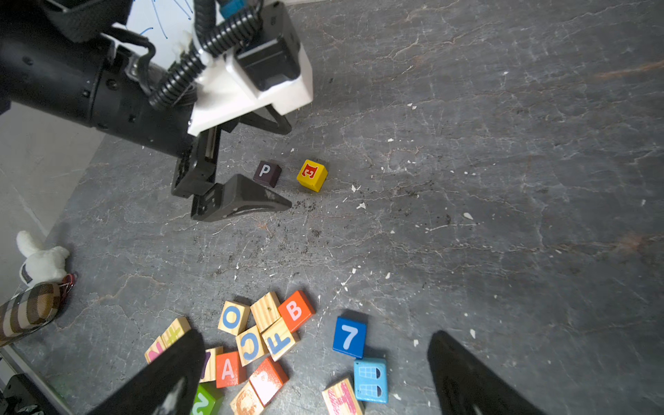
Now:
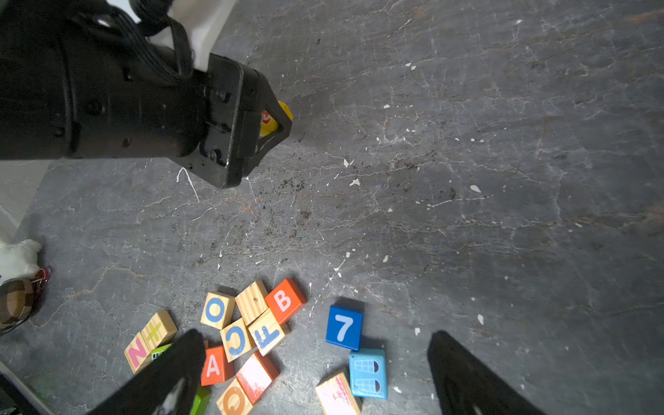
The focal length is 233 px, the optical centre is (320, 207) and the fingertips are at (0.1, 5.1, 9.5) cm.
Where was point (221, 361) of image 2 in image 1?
[235, 365]
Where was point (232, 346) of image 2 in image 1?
[246, 351]
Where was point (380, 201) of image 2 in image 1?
[383, 224]
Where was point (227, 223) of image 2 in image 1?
[244, 238]
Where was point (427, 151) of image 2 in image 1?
[425, 181]
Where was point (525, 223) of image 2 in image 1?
[512, 248]
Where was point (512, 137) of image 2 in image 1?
[500, 172]
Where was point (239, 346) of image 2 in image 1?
[253, 351]
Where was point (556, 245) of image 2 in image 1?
[539, 269]
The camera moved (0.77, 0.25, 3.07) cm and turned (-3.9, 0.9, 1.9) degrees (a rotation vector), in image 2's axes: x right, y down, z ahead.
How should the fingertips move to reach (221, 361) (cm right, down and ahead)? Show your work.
Same point in image 1: (235, 365)
Lens distortion: small
Without the rotation = (235, 365) rotated by (3.9, -0.9, -1.9) degrees = (239, 346)
Parallax in x = 239 - 221 = 18 px
Pixels from centre = 239 - 320 = -81 px
Depth = (focal length · move right - pixels from centre · move ahead) / parallax = (233 · 0.77 - (-81) · 3.07) / 18 = (179.41 - (-248.67)) / 18 = 428.08 / 18 = 23.8 cm
Right of the camera ≈ -10.1 cm
Down from the camera ≈ 14.8 cm
Offset = (right, down, depth) - fingertips = (-10.1, 14.8, 23.8) - (0.1, 5.1, 9.5) = (-10.2, 9.7, 14.3) cm
Between the fingers? no
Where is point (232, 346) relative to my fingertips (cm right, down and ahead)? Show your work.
Same point in image 1: (246, 351)
Lens distortion: small
Without the rotation = (246, 351) rotated by (3.9, -0.9, -1.9) degrees = (249, 333)
Parallax in x = 249 - 232 = 17 px
Pixels from centre = 249 - 320 = -71 px
Depth = (focal length · move right - pixels from centre · move ahead) / parallax = (233 · 0.77 - (-71) · 3.07) / 17 = (179.41 - (-217.97)) / 17 = 397.38 / 17 = 23.4 cm
Right of the camera ≈ -8.8 cm
Down from the camera ≈ 13.0 cm
Offset = (right, down, depth) - fingertips = (-8.8, 13.0, 23.4) - (0.1, 5.1, 9.5) = (-8.9, 7.9, 13.9) cm
Between the fingers? no
